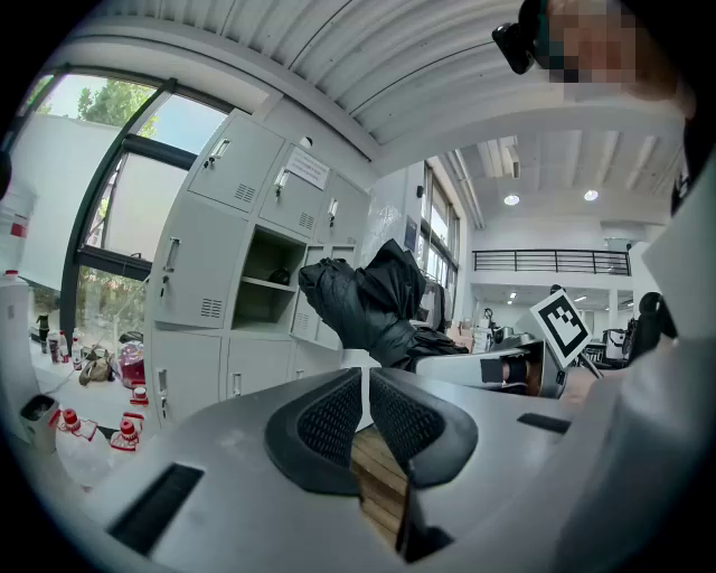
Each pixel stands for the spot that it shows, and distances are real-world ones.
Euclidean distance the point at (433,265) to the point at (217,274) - 157.5in.
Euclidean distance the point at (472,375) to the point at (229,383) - 30.4in.
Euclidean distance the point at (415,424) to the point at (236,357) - 28.1in.
